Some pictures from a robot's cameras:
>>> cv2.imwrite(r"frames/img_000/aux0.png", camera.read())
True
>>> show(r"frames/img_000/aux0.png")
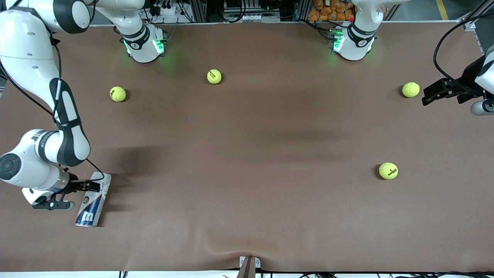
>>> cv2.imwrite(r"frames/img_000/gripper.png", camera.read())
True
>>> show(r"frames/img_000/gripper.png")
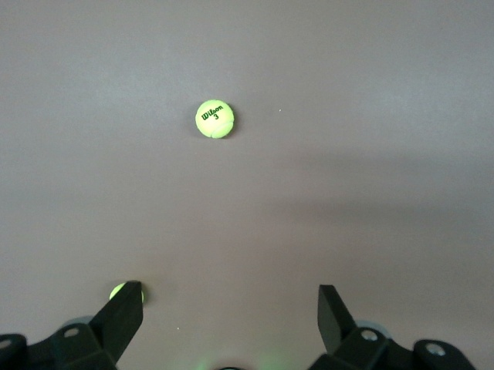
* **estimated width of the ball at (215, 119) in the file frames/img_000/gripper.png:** 7.0 centimetres.
